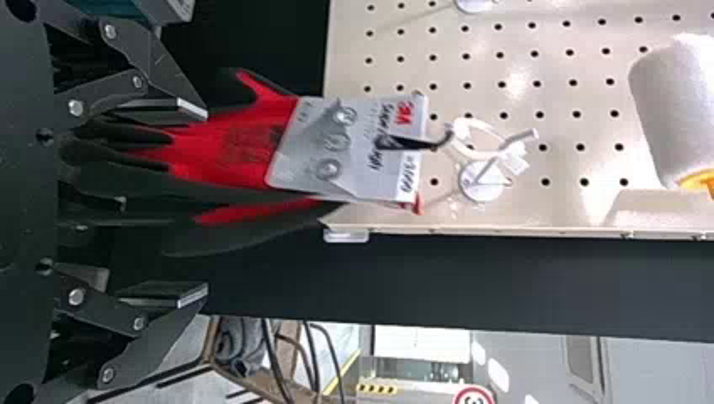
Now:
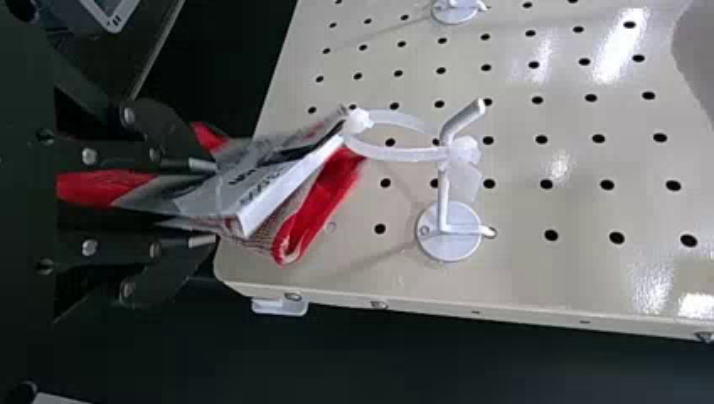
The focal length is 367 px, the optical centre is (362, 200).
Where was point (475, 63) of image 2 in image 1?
[492, 50]
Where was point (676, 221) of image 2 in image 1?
[618, 170]
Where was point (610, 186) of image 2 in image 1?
[582, 148]
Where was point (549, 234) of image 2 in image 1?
[544, 181]
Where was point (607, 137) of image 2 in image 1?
[582, 113]
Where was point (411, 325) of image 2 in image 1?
[445, 242]
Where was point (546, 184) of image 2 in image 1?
[542, 147]
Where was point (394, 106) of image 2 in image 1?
[433, 87]
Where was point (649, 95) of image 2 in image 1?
[610, 81]
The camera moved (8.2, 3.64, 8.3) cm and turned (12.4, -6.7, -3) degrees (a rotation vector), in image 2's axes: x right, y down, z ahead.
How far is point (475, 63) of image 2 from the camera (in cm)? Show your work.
Same point in image 1: (492, 50)
Lens distortion: small
Corrected for the turn = (492, 50) rotated by (-12.4, 6.7, 3) degrees = (539, 139)
Parallax in y = 139 − 63 = 76 px
Pixels from centre = 139 − 200 = -61 px
Depth = (focal length × move down − pixels from centre × move ahead) ÷ parallax = (367 × 3.64 − (-61) × 8.3) ÷ 76 = (1335.88 − (-506.3)) ÷ 76 = 1842.18 ÷ 76 = 24.2 cm
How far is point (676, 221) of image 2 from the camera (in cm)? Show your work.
Same point in image 1: (618, 170)
Lens distortion: small
Corrected for the turn = (618, 170) rotated by (-12.4, 6.7, 3) degrees = (690, 267)
Parallax in y = 267 − 221 = 46 px
Pixels from centre = 267 − 200 = 67 px
Depth = (focal length × move down − pixels from centre × move ahead) ÷ parallax = (367 × 3.64 − 67 × 8.3) ÷ 46 = (1335.88 − 556.1) ÷ 46 = 779.78 ÷ 46 = 17.0 cm
